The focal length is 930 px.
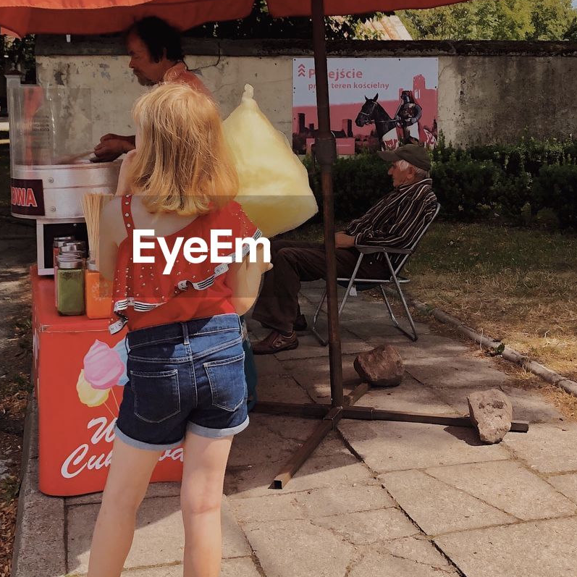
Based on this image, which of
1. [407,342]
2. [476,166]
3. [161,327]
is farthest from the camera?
[476,166]

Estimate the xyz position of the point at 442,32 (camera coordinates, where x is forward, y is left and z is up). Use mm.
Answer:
(66618, -11028, 18295)

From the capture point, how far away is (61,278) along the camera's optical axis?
12.4ft

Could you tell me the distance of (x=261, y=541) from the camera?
3461 mm

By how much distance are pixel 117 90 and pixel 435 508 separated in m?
7.34

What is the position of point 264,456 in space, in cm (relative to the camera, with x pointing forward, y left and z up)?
(427, 11, -76)

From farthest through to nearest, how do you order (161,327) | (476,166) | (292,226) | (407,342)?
1. (476,166)
2. (407,342)
3. (292,226)
4. (161,327)

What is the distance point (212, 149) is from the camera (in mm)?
2459

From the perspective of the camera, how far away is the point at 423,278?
8.23 meters

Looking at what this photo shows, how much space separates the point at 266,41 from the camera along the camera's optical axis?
1102cm

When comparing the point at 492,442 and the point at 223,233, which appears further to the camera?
the point at 492,442

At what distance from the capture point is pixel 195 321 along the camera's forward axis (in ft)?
8.19

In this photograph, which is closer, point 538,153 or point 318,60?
point 318,60

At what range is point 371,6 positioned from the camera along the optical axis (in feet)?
18.8

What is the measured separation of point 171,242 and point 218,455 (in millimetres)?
588

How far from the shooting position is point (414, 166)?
5913mm

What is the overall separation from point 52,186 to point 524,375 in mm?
2992

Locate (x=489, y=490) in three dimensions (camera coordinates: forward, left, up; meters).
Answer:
(3.88, -0.82, -0.82)

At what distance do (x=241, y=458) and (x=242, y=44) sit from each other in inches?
300

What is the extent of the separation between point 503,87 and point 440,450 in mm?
9512

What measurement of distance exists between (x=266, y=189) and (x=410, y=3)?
2.74 meters

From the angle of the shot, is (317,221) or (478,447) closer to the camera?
(478,447)

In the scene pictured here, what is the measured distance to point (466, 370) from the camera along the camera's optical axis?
5.59m
